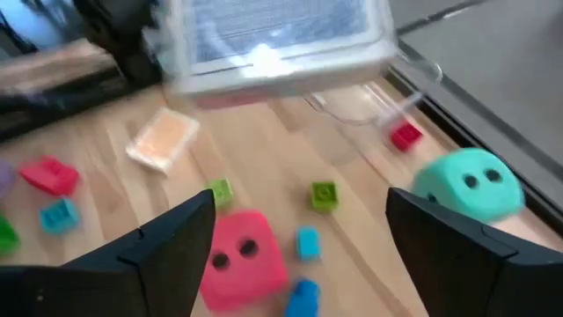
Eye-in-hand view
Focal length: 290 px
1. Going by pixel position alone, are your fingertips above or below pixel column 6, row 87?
below
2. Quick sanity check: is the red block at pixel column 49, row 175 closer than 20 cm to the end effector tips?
no
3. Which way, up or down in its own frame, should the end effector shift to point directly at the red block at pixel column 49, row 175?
down
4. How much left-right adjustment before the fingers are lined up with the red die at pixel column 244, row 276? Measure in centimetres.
4.2 cm to the left
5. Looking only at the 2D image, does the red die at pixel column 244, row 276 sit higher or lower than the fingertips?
lower
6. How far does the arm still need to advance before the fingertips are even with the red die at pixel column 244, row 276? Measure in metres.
approx. 0.107 m
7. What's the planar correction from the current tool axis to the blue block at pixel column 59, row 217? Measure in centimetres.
27.7 cm to the left, 13.2 cm down
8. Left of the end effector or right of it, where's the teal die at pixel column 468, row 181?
right
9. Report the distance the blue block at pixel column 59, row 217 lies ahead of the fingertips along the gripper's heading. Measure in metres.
approx. 0.198 m
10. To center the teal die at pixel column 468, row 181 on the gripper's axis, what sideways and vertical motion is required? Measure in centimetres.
19.3 cm to the right, 7.8 cm down
